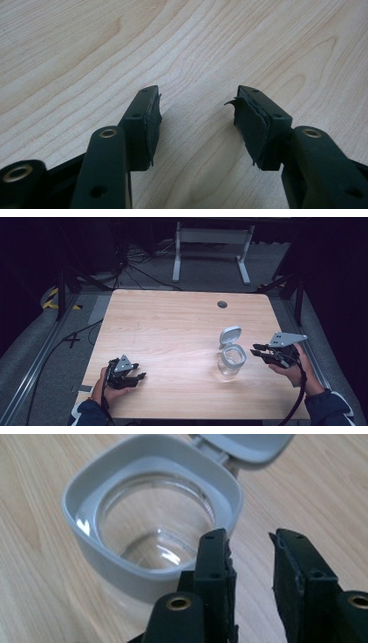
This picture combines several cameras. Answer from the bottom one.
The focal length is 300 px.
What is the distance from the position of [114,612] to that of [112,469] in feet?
0.349

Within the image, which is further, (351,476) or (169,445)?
(351,476)

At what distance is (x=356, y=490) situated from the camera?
11.66 inches

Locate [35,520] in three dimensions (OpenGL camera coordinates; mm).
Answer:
(-115, 14, -255)

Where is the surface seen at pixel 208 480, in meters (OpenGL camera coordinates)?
(0.015, 0.034, -0.175)

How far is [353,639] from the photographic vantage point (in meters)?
0.057

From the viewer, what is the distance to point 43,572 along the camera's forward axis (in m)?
0.235

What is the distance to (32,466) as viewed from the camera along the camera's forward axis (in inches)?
11.03

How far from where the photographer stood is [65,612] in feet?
0.729

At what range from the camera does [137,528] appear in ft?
0.844

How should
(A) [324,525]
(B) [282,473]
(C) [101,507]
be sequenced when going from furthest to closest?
(B) [282,473]
(A) [324,525]
(C) [101,507]

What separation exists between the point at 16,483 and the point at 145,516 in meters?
0.111

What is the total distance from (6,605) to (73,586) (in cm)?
4.2

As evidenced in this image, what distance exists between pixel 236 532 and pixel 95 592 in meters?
0.123

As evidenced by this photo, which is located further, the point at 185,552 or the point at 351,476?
the point at 351,476

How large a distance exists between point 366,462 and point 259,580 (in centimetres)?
20.3

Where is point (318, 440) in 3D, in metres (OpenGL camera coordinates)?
(0.154, 0.113, -0.328)

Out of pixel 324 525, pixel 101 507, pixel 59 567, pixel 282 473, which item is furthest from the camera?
pixel 282 473

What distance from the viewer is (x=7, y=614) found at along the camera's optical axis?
220mm

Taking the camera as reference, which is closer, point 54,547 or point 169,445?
point 169,445

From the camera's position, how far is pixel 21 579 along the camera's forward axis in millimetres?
232

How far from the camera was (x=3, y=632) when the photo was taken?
0.215 meters

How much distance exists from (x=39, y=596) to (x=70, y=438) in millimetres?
152
